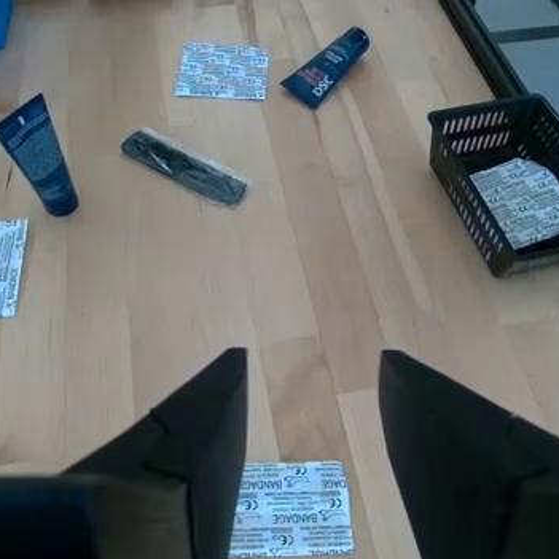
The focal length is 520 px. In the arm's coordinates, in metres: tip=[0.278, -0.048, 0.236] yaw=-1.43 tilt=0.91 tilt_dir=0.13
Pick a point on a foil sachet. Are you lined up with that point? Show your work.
Foil sachet: pixel (293, 508)
Going straight down, the gripper lands at: (281, 523)
Offset right in the image ~ 0.008 m
Offset up in the image ~ 0.009 m
Image right, in the arm's axes = (cos(yaw), sin(yaw)) = (cos(-1.43), sin(-1.43)) = (0.140, -0.990)
Image up, in the arm's axes = (-sin(yaw), cos(yaw)) = (0.990, 0.140)
Move = offset right * image right + offset up * image up = 0.008 * (0.140, -0.990) + 0.009 * (0.990, 0.140) = (0.010, -0.007) m
New position = tip + move = (0.278, -0.048) + (0.010, -0.007) = (0.288, -0.055) m
Distance to move = sqrt(0.010**2 + (-0.007)**2) = 0.012 m
Lined up (within 0.02 m)? 0.012 < 0.02, so yes
